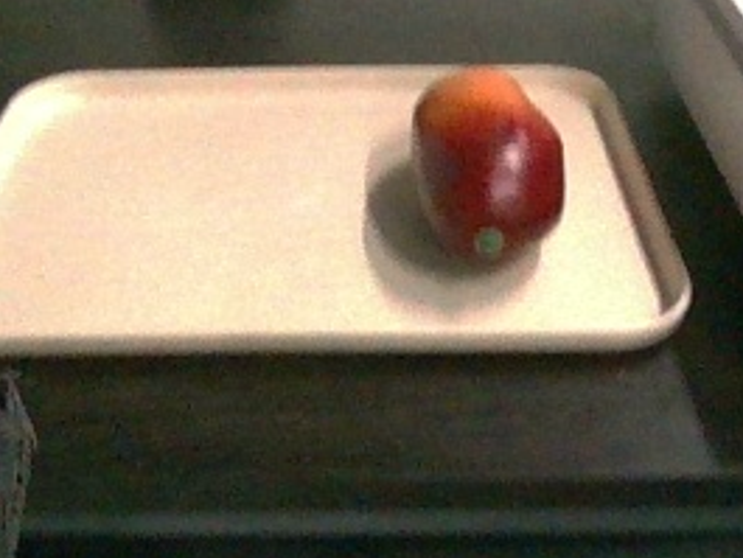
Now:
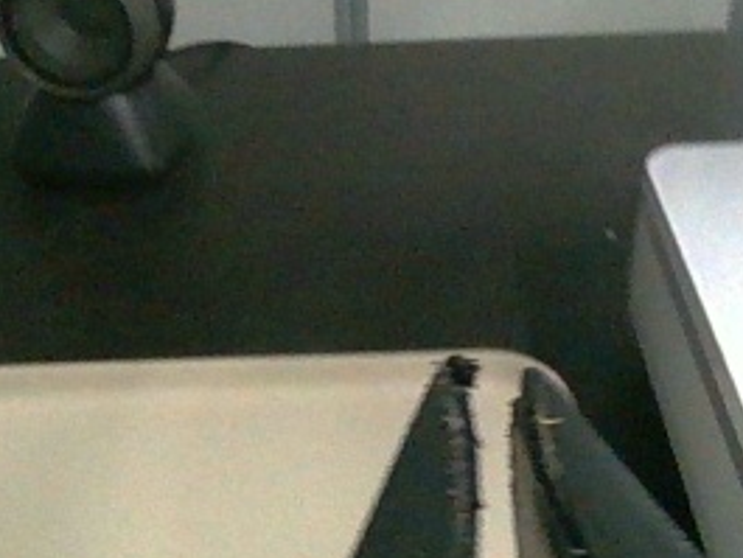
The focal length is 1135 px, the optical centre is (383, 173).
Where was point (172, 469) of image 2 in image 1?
[296, 139]
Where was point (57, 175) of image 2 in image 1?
out of view
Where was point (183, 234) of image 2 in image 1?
[286, 16]
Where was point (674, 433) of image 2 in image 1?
[693, 98]
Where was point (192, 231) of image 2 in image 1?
[293, 15]
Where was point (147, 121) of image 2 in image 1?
out of view
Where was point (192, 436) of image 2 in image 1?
[309, 122]
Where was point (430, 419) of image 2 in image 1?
on the gripper
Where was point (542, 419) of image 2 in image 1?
on the gripper
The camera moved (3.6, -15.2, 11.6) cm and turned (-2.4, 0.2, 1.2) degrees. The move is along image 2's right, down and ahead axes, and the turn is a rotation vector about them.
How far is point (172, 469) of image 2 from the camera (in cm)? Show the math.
Match in image 1: (296, 139)
Lens distortion: small
Without the rotation = (296, 139) rotated by (2.4, -0.2, -1.2) degrees = (291, 93)
Disparity in y = 93 − 469 = -376 px
Pixels from centre = 93 − 173 = -80 px
Depth = (focal length × move down − pixels from centre × move ahead) ÷ disparity = (1135 × (-15.2) − (-80) × 11.6) ÷ (-376) = (-17252 − (-928)) ÷ (-376) = -16324 ÷ (-376) = 43.4 cm
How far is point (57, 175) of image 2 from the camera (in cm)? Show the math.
Match in image 1: out of view, so can't triangulate
Depth ≈ 59.5 cm
